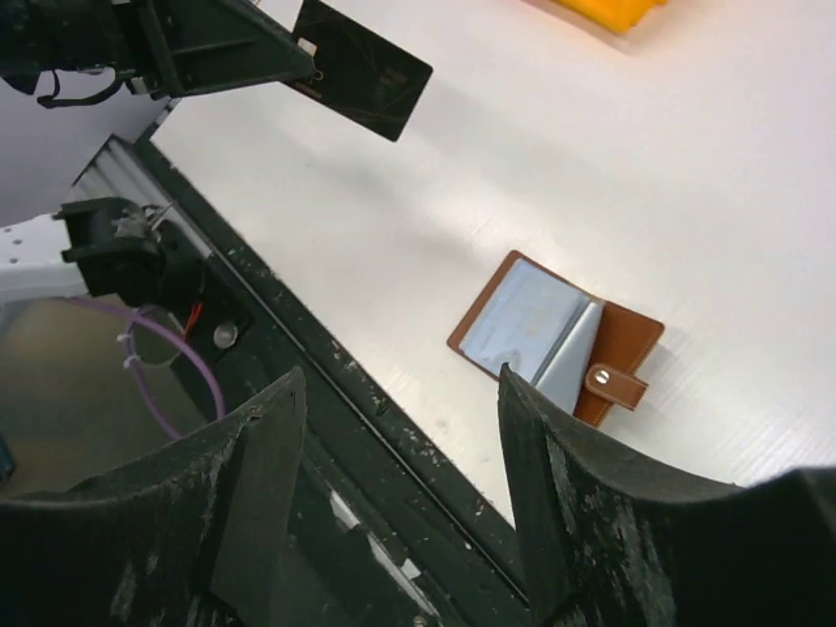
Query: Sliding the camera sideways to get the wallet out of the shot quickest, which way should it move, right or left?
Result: Left
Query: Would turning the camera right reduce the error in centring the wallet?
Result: Yes
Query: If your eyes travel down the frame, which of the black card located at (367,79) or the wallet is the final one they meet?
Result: The wallet
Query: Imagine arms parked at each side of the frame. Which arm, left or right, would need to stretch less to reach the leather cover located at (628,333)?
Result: Right
